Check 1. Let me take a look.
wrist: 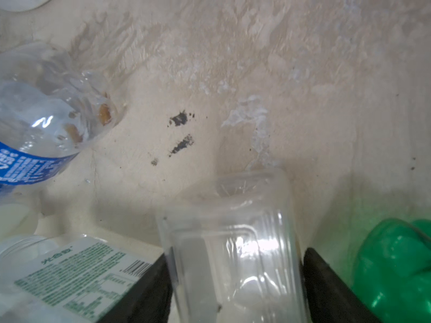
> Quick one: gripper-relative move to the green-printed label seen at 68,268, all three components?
left by 12.3 cm; down by 3.4 cm; forward by 2.0 cm
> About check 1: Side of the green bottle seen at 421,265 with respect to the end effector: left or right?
right
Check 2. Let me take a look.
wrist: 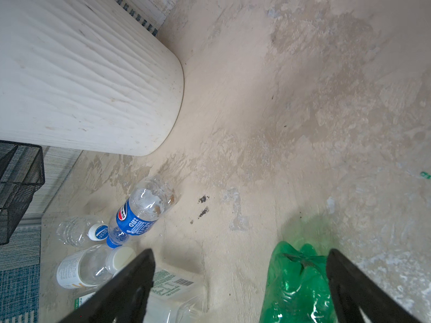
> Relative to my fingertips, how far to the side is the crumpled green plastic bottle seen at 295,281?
right by 4.5 cm
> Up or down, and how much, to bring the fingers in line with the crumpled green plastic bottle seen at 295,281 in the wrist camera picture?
down by 6.5 cm
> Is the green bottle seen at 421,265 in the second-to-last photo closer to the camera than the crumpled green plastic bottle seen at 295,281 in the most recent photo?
yes
